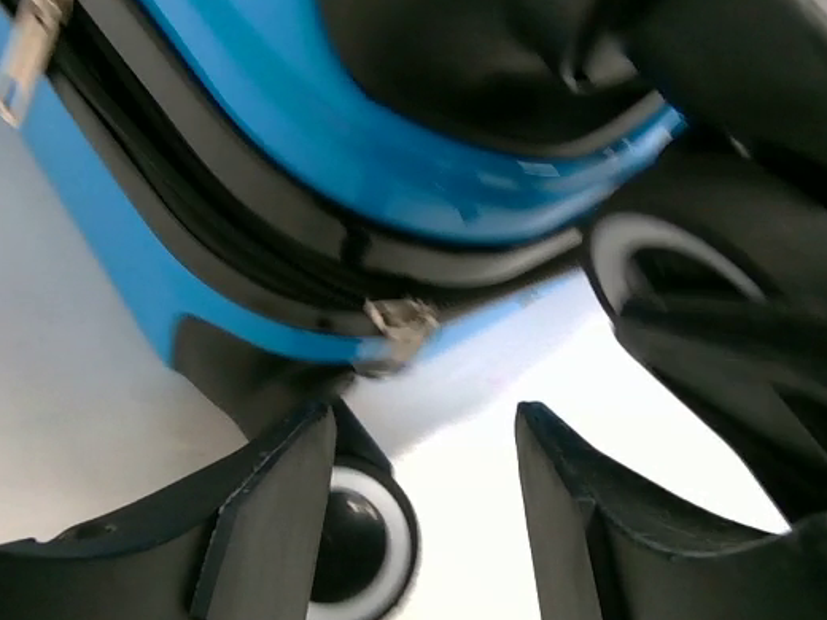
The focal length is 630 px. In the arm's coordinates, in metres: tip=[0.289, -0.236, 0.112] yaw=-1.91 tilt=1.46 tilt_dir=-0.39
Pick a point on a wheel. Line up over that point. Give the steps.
Wheel: pixel (369, 503)
Where the gripper would land: (299, 528)
Offset right in the picture ~ 0.016 m
Offset up in the picture ~ 0.002 m
Picture right, in the arm's axes = (cos(yaw), sin(yaw)) = (cos(-1.91), sin(-1.91)) = (-0.333, -0.943)
Picture up, in the arm's axes = (-sin(yaw), cos(yaw)) = (0.943, -0.333)
Move = offset right * picture right + offset up * picture up = 0.016 * (-0.333, -0.943) + 0.002 * (0.943, -0.333) = (-0.003, -0.016) m
Goal = tip + move = (0.289, -0.236) + (-0.003, -0.016) = (0.286, -0.252) m
Distance to move = sqrt((-0.003)**2 + (-0.016)**2) = 0.016 m
Lined up before the move (within 0.02 m)? 0.016 < 0.02, so yes
